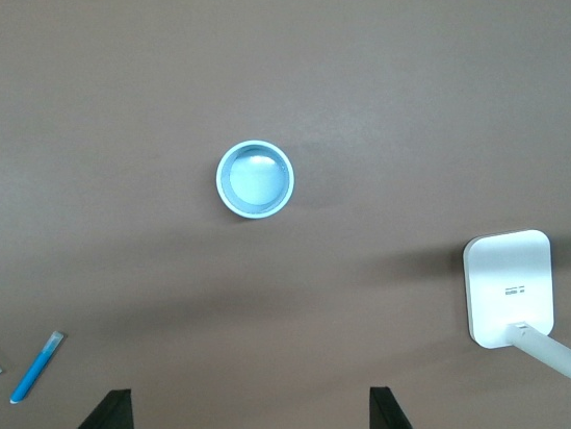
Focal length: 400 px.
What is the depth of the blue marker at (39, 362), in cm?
62.9
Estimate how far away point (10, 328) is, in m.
0.60
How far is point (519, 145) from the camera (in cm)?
55.3
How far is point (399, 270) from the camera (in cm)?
58.5
